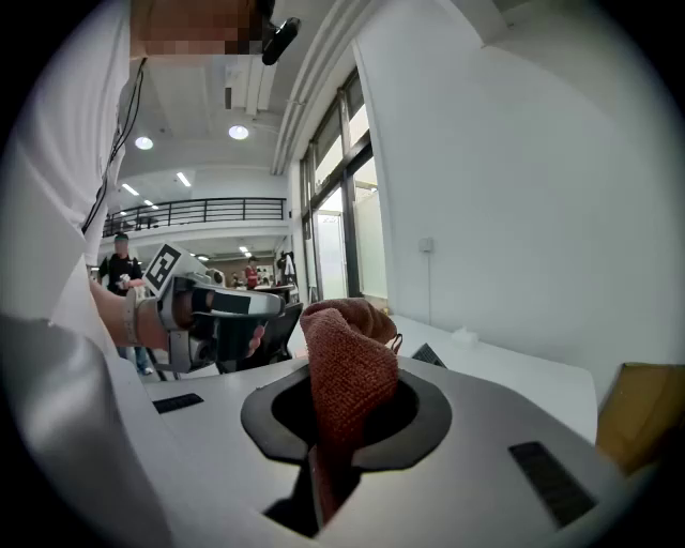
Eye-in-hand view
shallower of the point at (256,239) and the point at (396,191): the point at (396,191)
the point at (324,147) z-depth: 2858 millimetres
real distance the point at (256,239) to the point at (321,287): 2679 millimetres
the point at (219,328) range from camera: 147 millimetres
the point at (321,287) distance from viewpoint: 3265 millimetres
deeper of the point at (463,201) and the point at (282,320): the point at (282,320)
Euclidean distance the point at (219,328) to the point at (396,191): 1204 millimetres
